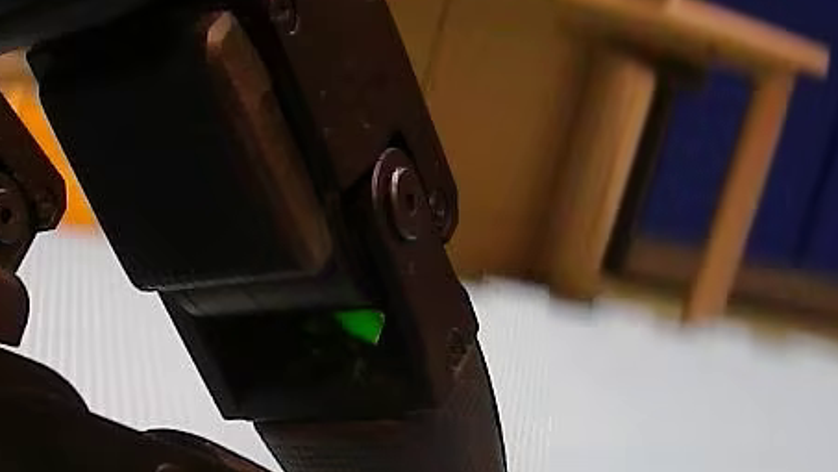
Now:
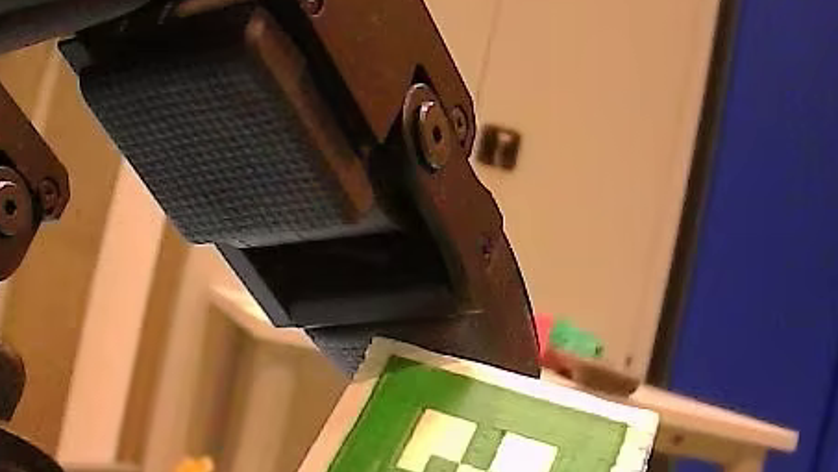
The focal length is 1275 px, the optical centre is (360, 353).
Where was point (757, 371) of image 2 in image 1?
out of view
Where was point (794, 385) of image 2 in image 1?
[826, 15]
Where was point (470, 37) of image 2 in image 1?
out of view
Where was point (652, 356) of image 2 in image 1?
out of view
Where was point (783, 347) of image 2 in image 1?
out of view
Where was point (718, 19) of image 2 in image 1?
out of view
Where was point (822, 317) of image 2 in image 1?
out of view
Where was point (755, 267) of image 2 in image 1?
out of view
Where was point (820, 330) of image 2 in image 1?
out of view
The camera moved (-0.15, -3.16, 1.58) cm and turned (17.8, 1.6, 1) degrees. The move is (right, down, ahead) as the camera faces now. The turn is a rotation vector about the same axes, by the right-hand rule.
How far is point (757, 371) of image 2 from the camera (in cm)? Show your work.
In image 1: out of view, so can't triangulate
Estimated depth ≈ 287.7 cm
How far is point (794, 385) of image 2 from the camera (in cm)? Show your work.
In image 1: (826, 15)
Lens distortion: too large to triangulate
Estimated depth ≈ 290.5 cm
